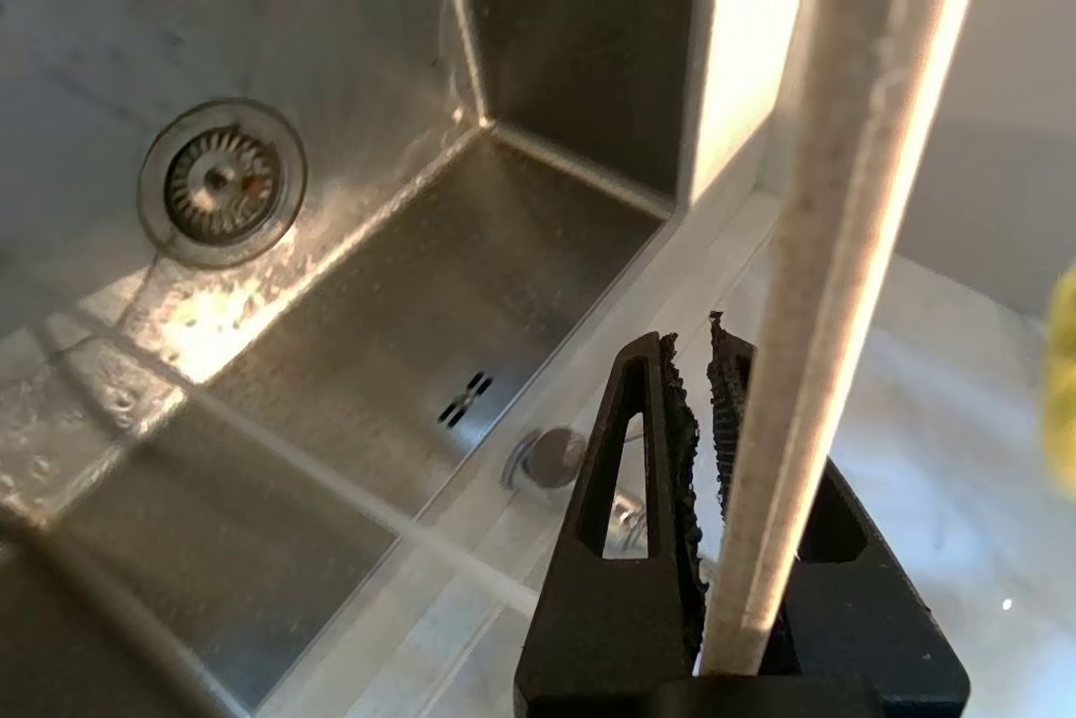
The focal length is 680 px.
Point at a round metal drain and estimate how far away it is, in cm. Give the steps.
Location: (225, 165)
Opposite edges: (221, 100), (221, 266)
Apparent size = 266 - 100 = 166 px
True size ≈ 11.1 cm
Depth = focal length × true size / apparent size = 680 × 11.1 / 166 = 45.5 cm
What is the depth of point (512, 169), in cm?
60.6
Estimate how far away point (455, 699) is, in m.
0.49
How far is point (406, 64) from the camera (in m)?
0.52
